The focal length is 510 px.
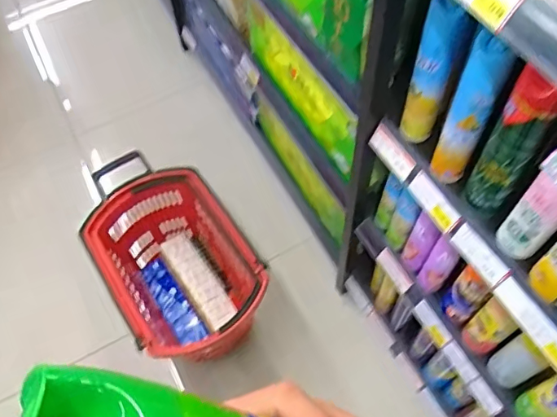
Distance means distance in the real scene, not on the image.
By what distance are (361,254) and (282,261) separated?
0.32 meters

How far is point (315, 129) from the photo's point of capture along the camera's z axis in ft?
3.94

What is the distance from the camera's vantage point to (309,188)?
144.9 centimetres

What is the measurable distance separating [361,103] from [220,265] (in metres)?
0.73

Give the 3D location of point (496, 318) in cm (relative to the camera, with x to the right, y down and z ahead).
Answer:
(36.9, 18.6, 86.3)

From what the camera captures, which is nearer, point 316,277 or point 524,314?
point 524,314

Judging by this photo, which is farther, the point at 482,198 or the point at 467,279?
the point at 467,279

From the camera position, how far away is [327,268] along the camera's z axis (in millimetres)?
1565

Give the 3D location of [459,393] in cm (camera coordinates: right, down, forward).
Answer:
(41.3, 42.3, 116.2)

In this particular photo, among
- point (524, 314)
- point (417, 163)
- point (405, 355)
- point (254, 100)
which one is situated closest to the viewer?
point (524, 314)

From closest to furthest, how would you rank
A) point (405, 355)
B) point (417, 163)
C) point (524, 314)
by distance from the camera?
1. point (524, 314)
2. point (417, 163)
3. point (405, 355)

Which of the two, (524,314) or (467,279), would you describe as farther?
(467,279)

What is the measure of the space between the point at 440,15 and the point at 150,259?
1088mm

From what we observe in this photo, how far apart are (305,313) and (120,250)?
23.91 inches

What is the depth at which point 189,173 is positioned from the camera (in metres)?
1.29

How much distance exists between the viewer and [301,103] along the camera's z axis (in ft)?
3.90

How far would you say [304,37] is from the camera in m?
1.01

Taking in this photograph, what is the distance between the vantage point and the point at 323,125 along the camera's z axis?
1.16m

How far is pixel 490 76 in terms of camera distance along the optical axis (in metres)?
0.60

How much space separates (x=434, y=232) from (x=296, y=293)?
75.3 centimetres

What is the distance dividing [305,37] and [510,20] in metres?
0.57

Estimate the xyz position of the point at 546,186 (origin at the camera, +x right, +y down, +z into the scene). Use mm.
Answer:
(311, -25, 591)

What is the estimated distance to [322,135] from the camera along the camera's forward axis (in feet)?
3.87
